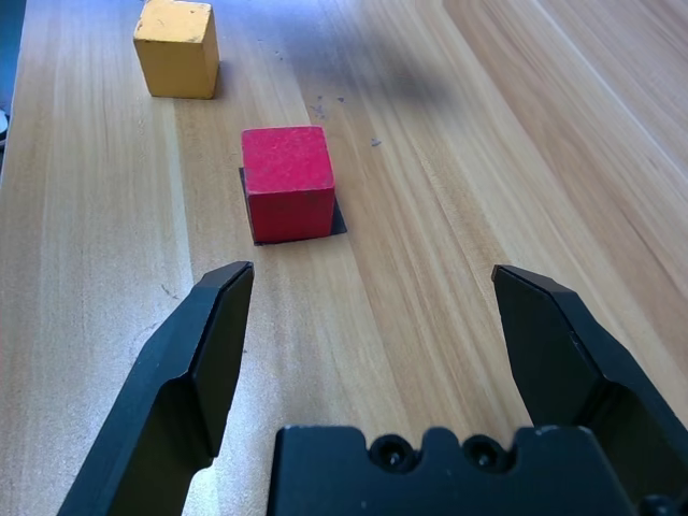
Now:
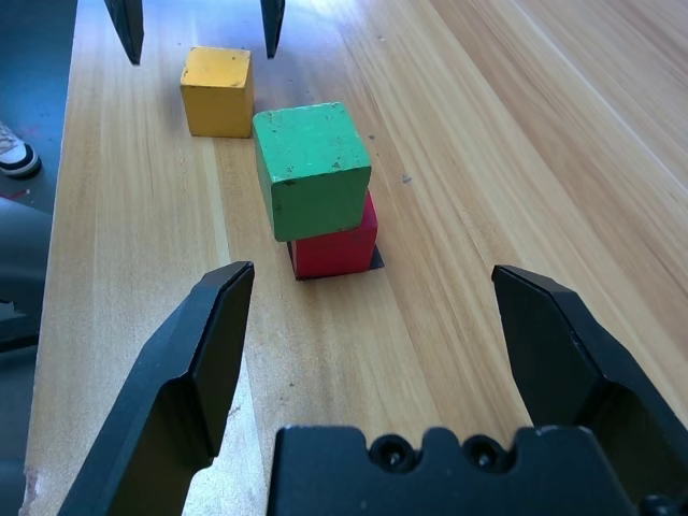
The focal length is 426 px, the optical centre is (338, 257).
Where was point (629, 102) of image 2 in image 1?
[614, 65]
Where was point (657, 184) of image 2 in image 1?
[636, 150]
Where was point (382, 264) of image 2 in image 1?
[344, 230]
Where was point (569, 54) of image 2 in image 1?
[555, 14]
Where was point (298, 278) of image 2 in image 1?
[256, 243]
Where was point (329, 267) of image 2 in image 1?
[288, 231]
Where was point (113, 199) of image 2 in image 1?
[65, 161]
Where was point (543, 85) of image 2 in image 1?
[525, 46]
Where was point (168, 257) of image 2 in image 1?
[121, 221]
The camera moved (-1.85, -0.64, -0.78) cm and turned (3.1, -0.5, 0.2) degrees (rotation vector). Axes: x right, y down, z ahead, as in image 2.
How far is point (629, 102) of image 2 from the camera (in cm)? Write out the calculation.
In image 1: (614, 65)
Lens distortion: small
Without the rotation = (614, 65) rotated by (-3.1, 0.5, -0.2) degrees = (612, 90)
Parallax in x = 612 - 629 = -17 px
Pixels from centre = 612 - 338 = 274 px
Depth = (focal length * move right - pixels from centre * move ahead) / parallax = (426 * (-1.85) - 274 * (-0.78)) / (-17) = (-788.1 - (-213.72)) / (-17) = -574.38 / (-17) = 33.8 cm
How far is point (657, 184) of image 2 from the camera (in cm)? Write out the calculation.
In image 1: (636, 150)
Lens distortion: small
Without the rotation = (636, 150) rotated by (-3.1, 0.5, -0.2) degrees = (638, 173)
Parallax in x = 638 - 657 = -19 px
Pixels from centre = 638 - 338 = 300 px
Depth = (focal length * move right - pixels from centre * move ahead) / parallax = (426 * (-1.85) - 300 * (-0.78)) / (-19) = (-788.1 - (-234)) / (-19) = -554.1 / (-19) = 29.2 cm
